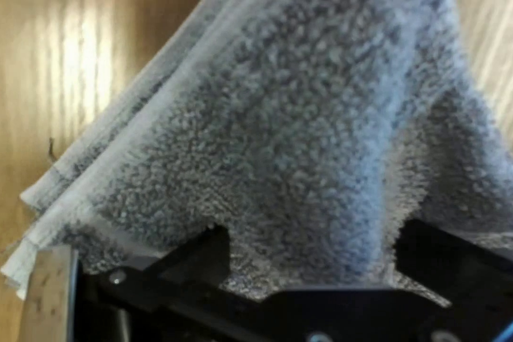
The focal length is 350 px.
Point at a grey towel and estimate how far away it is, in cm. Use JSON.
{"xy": [299, 131], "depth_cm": 10.0}
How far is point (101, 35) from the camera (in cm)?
11.1
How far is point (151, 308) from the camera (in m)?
0.086
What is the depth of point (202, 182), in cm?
11.7
